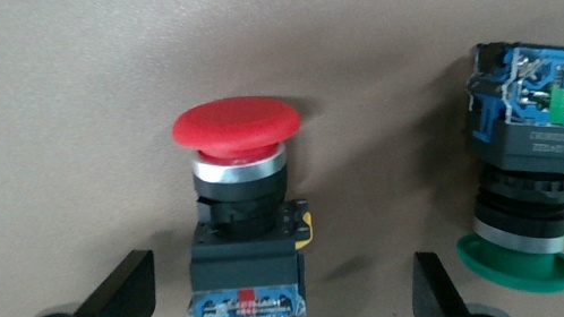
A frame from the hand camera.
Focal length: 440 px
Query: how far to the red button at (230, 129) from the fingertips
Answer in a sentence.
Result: The distance from the fingertips to the red button at (230, 129) is 6.5 cm.
